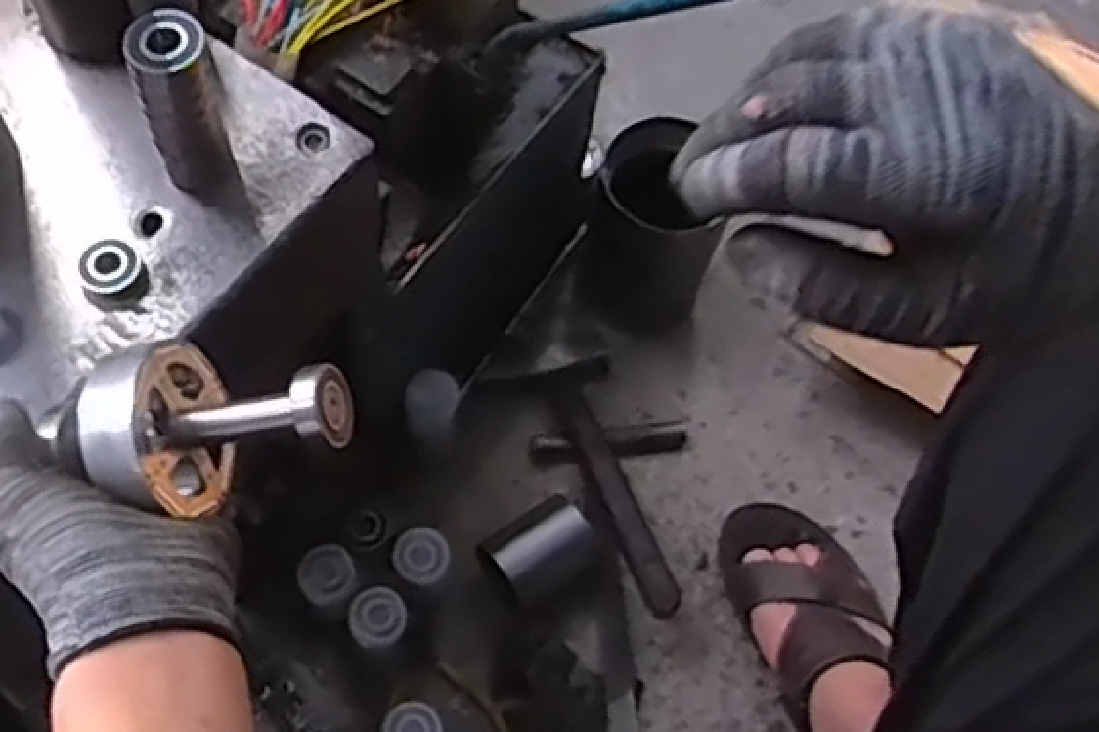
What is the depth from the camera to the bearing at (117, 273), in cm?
58.8
